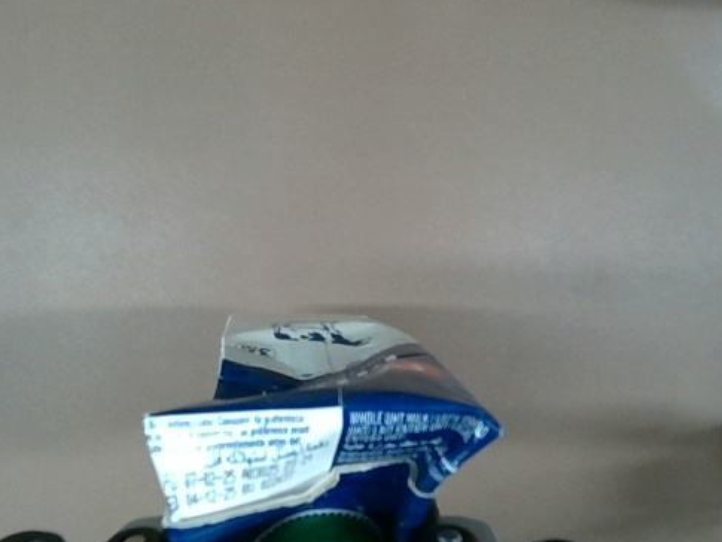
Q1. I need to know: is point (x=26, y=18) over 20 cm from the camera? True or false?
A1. true

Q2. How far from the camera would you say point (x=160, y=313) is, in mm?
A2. approx. 403 mm

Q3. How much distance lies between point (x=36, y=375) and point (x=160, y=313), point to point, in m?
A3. approx. 0.094 m

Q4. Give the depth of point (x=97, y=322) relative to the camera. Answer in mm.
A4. approx. 398 mm

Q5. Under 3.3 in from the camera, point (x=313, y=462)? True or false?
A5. false

